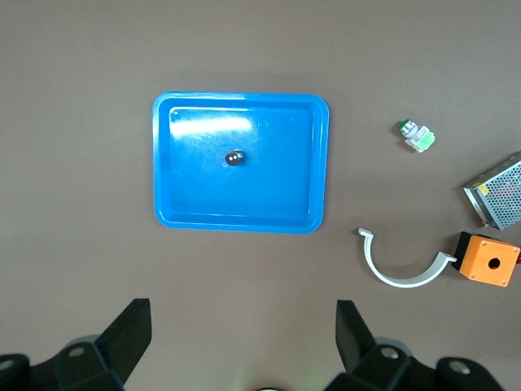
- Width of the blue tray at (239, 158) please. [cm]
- 33.3 centimetres wide.
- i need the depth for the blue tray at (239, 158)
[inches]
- Close to 23.2 inches.
